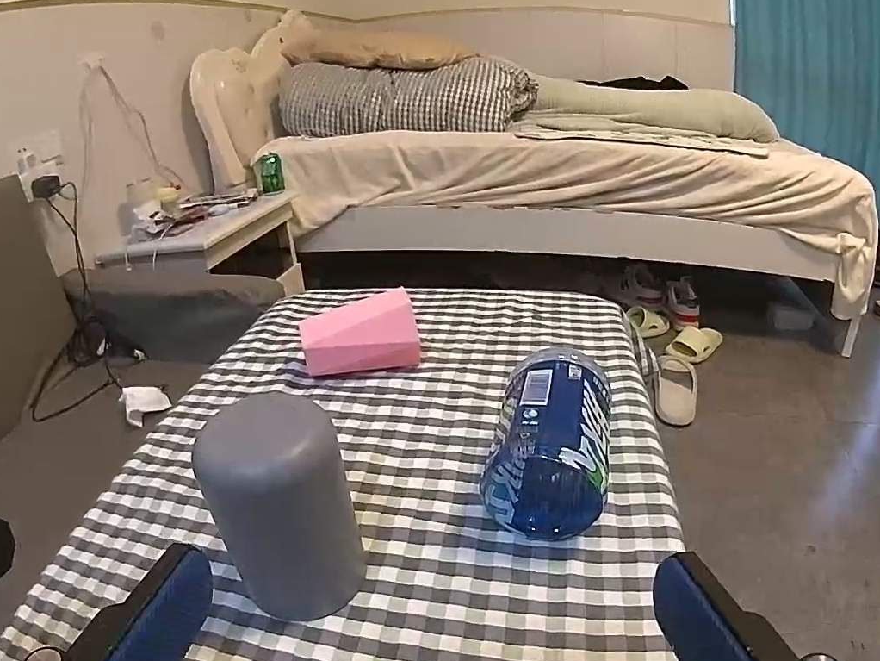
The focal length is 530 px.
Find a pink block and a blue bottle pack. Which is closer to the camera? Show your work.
Pink block: pixel (371, 333), depth: about 43.1 cm
Blue bottle pack: pixel (543, 485), depth: about 26.6 cm
Compare the depths: 26.6 < 43.1
Answer: blue bottle pack
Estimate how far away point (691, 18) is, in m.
2.05
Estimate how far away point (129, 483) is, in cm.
34.1
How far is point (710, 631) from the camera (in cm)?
7.8
